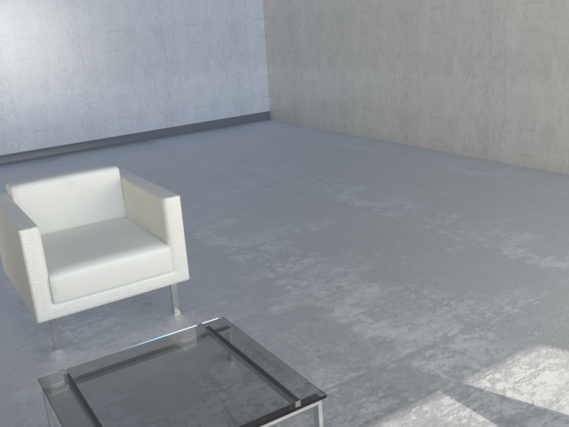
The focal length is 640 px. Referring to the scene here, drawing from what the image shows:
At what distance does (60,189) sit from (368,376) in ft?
6.05

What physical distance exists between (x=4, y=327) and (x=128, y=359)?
1.10 m

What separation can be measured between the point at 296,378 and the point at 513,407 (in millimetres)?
783

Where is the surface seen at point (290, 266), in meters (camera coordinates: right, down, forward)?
(0.03, 0.30, 3.67)

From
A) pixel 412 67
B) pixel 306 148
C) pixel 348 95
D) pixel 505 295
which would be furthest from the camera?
pixel 348 95

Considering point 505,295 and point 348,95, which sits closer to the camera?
point 505,295

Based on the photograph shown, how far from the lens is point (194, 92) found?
8.03m

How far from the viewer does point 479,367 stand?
2.55 metres

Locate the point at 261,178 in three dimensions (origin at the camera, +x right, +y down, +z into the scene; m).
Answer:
(-0.21, -0.31, 5.66)

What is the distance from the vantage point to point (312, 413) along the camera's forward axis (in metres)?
2.32

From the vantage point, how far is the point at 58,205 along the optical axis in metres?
3.30

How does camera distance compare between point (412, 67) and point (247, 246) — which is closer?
point (247, 246)

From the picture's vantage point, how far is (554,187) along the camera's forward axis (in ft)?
15.8

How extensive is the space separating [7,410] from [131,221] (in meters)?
1.29

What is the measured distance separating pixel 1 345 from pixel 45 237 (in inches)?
22.8

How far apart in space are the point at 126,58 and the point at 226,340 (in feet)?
18.8

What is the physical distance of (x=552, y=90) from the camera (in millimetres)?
5097

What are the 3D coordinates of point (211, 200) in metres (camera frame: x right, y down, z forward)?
(-0.58, -0.11, 5.09)

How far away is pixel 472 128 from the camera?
230 inches

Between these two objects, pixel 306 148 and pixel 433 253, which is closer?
pixel 433 253

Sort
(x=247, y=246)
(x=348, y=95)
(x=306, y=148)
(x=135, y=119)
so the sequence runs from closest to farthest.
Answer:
(x=247, y=246)
(x=306, y=148)
(x=348, y=95)
(x=135, y=119)

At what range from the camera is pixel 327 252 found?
3.85 meters

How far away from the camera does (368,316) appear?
302 cm
